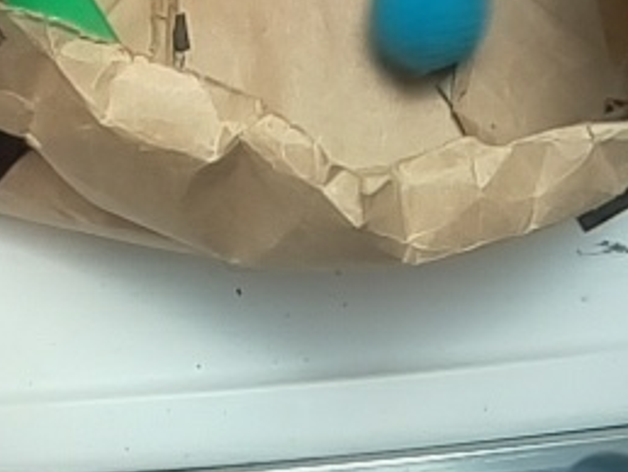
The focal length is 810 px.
Input: Please report the distance between the lens and the spot at pixel x=471, y=115. (in millimeters)
Output: 298 millimeters
Input: Please report the distance between the lens and the blue ball located at x=429, y=13. (in millimeters)
Output: 279 millimeters
Input: Please report the distance between the lens and the spot at pixel x=380, y=222. (in millimeters)
Output: 193 millimeters
Input: Please report the distance between the lens and the spot at pixel x=419, y=373. (in millimeters)
Output: 290 millimeters
Input: Please report the distance between the lens and the spot at pixel x=575, y=417. (in millimeters)
Output: 294 millimeters
Input: Please report the distance between the lens and the spot at pixel x=385, y=341. (in millimeters)
Output: 290 millimeters
Input: Estimate the distance from the camera to the spot at pixel x=96, y=334. (in millimeters)
Output: 282 millimeters
